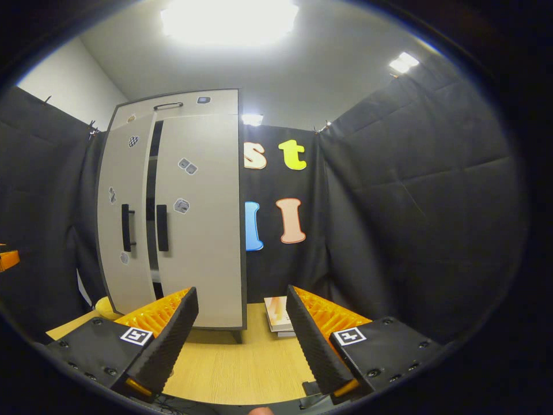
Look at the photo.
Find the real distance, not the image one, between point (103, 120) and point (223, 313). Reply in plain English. As the crow flies, point (103, 120) to point (223, 313) is 229.5 cm.
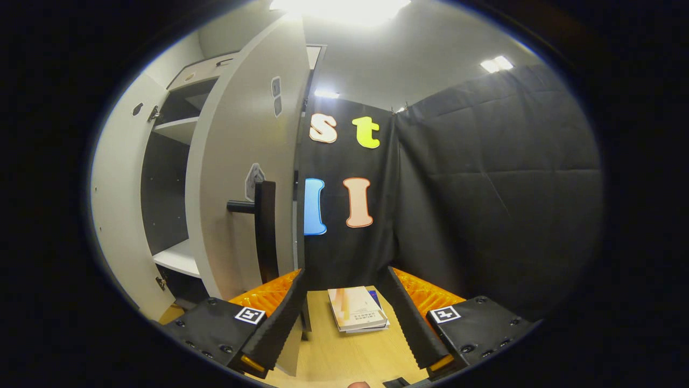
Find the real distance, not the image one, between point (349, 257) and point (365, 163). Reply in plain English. As the crow flies, point (349, 257) to point (365, 163) is 65.8 cm.
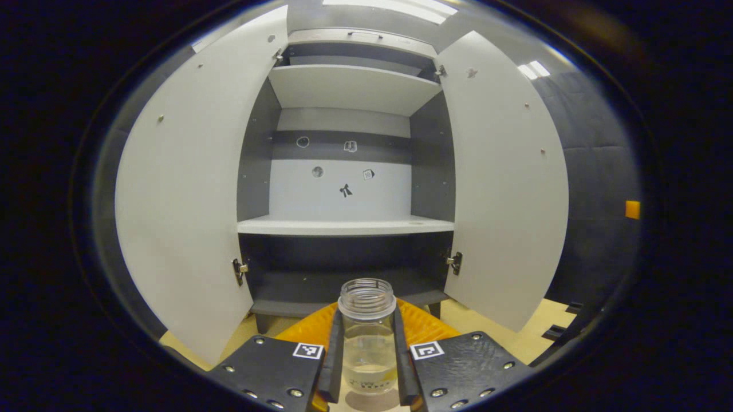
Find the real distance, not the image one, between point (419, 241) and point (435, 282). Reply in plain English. As the crow flies, point (419, 241) to point (435, 282) is 16.0 cm.
